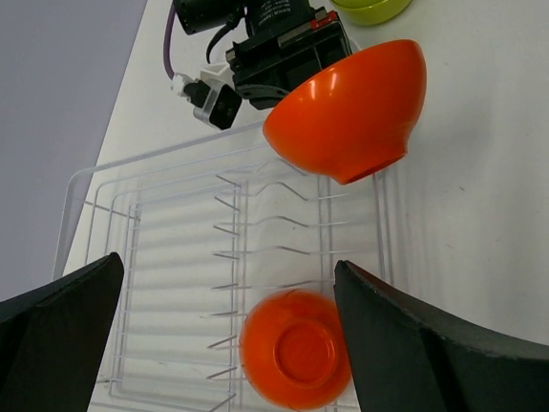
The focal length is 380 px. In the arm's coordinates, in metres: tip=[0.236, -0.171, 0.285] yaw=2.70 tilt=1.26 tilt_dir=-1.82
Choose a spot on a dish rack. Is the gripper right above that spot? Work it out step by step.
Dish rack: at (215, 225)
Where the gripper would land: (380, 319)
Offset right in the picture ≈ -0.202 m
Offset up in the picture ≈ 0.129 m
Picture right, in the arm's axes = (cos(yaw), sin(yaw)) = (cos(2.70), sin(2.70)) = (-0.904, 0.427)
Picture up, in the arm's axes = (-sin(yaw), cos(yaw)) = (-0.427, -0.904)
Move = offset right × picture right + offset up × picture up = -0.202 × (-0.904, 0.427) + 0.129 × (-0.427, -0.904) = (0.128, -0.203) m
Goal = tip + move = (0.236, -0.171) + (0.128, -0.203) = (0.364, -0.374) m
Distance to move = √(0.128² + (-0.203)²) = 0.240 m
Lined up (within 0.02 m)? 0.240 ≥ 0.02, so no
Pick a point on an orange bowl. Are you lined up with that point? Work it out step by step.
Orange bowl: at (293, 355)
Where the gripper would land: (380, 319)
Offset right in the picture ≈ -0.050 m
Offset up in the picture ≈ -0.035 m
Picture right, in the arm's axes = (cos(yaw), sin(yaw)) = (cos(2.70), sin(2.70)) = (-0.904, 0.427)
Picture up, in the arm's axes = (-sin(yaw), cos(yaw)) = (-0.427, -0.904)
Move = offset right × picture right + offset up × picture up = -0.050 × (-0.904, 0.427) + (-0.035) × (-0.427, -0.904) = (0.060, 0.010) m
Goal = tip + move = (0.236, -0.171) + (0.060, 0.010) = (0.296, -0.161) m
Distance to move = √(0.060² + 0.010²) = 0.061 m
Lined up (within 0.02 m)? 0.061 ≥ 0.02, so no
